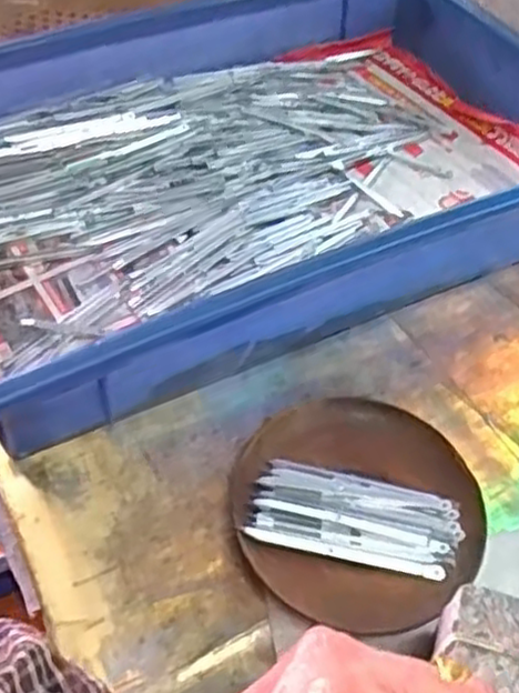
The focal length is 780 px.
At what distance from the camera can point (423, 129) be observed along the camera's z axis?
0.57 meters

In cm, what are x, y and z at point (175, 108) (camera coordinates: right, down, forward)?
(-6.0, -17.0, 54.5)

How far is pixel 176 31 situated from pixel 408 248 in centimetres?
26.1

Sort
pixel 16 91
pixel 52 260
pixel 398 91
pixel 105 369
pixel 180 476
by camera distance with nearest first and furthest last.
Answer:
pixel 105 369
pixel 180 476
pixel 52 260
pixel 16 91
pixel 398 91

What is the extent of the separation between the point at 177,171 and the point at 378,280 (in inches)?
6.53

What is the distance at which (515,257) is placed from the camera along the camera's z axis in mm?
484

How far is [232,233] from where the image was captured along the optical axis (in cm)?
49.1

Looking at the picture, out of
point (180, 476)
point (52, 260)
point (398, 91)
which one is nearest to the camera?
point (180, 476)

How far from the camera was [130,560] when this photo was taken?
1.230 feet

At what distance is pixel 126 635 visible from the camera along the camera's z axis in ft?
1.17

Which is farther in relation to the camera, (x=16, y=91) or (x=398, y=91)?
(x=398, y=91)

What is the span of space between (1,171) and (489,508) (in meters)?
0.37

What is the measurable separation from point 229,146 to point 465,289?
0.18m

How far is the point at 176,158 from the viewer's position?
0.51 m

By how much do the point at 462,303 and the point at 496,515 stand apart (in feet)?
0.46

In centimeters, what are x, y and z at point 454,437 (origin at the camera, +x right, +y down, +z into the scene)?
(10.3, 4.7, 42.1)

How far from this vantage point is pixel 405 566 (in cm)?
36.3

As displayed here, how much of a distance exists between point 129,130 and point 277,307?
0.695 ft

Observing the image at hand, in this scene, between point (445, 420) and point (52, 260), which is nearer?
point (445, 420)

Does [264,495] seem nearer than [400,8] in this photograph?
Yes

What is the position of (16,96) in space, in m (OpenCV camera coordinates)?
(-0.171, -0.175, 0.531)

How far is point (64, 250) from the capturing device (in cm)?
48.3

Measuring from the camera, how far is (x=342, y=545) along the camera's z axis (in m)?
0.37
